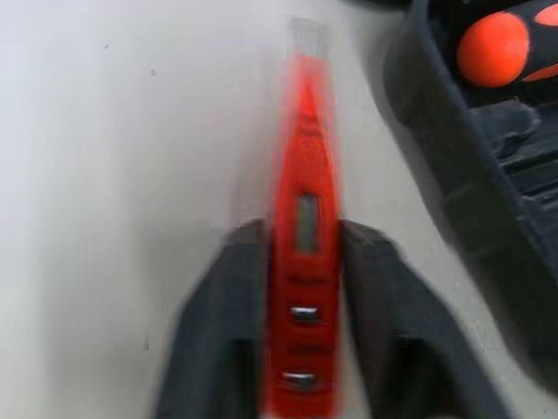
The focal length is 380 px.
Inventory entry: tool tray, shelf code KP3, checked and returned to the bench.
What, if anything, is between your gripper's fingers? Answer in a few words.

A slim red tool

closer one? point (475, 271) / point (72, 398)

Looks like point (72, 398).

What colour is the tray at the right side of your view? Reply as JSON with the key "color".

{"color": "black"}

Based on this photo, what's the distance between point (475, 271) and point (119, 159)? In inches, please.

My estimate is 4 inches.

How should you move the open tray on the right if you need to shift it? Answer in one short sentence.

Keep it level and move it slowly so that nothing inside tips out.

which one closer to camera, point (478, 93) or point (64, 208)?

Point (64, 208) is the nearer one.

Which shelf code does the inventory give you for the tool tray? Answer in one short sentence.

The shelf code for the tool tray is KP3.

